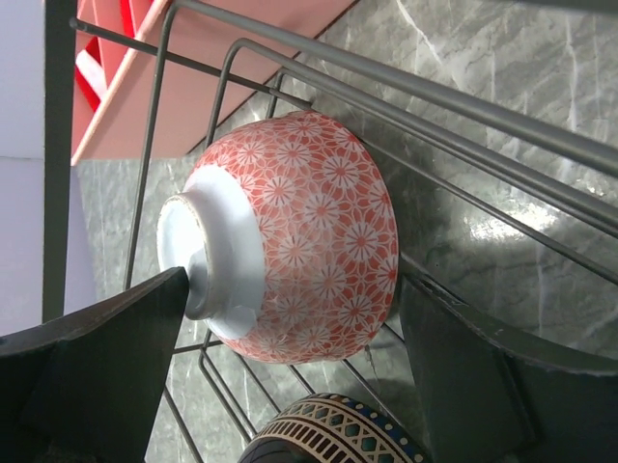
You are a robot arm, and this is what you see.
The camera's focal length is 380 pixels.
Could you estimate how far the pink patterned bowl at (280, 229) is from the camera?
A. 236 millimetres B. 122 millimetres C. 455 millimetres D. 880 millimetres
B
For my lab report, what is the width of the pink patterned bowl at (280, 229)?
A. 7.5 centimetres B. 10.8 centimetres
A
